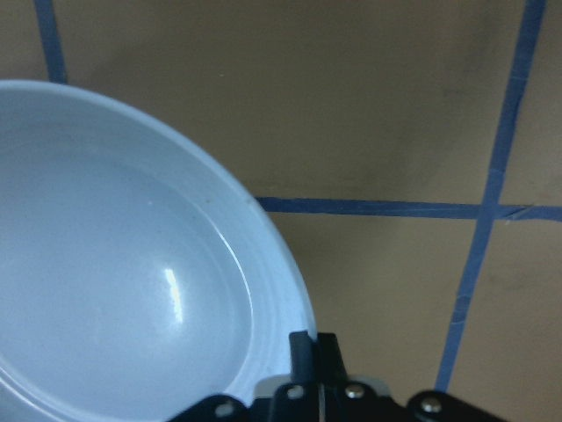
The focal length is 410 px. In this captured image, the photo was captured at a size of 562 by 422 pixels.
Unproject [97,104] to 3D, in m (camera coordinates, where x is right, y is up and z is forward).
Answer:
(-0.060, 0.034, 0.131)

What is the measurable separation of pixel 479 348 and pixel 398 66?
0.204m

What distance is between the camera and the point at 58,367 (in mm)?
181

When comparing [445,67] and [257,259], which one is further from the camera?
[445,67]

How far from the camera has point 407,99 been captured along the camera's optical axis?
0.216m

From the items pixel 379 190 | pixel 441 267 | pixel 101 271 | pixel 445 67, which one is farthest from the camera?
pixel 441 267

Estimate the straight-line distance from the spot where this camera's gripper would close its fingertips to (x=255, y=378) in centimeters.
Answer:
3.8

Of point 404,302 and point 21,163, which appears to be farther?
point 404,302

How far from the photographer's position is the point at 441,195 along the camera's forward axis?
23.8cm

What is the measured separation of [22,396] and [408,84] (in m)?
0.237

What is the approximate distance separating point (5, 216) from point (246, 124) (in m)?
0.122

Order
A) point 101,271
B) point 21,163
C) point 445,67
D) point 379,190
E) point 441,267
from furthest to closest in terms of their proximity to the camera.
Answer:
point 441,267 → point 379,190 → point 445,67 → point 101,271 → point 21,163

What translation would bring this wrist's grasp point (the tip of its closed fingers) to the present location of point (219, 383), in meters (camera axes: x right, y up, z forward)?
(-0.040, -0.020, 0.023)

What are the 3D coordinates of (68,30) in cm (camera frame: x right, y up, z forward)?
(-11.1, 9.3, 21.0)

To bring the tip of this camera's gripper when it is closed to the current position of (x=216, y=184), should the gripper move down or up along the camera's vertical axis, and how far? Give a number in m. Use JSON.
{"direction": "up", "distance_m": 0.067}

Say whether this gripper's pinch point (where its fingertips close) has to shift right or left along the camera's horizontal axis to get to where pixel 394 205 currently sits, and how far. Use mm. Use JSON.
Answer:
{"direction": "right", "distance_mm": 54}

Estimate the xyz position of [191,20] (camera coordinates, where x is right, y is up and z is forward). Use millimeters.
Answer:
(-46, 96, 206)

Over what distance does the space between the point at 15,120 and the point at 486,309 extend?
0.919ft

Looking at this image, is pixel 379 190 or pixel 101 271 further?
pixel 379 190

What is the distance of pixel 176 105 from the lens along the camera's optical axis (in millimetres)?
224

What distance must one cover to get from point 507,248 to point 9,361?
0.273 m

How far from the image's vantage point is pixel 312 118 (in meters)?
0.223

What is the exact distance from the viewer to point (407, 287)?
0.267 metres

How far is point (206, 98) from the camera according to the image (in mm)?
222

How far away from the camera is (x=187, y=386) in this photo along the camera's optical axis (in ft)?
0.605

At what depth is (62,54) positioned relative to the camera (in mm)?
215

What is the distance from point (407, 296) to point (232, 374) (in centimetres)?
13.9
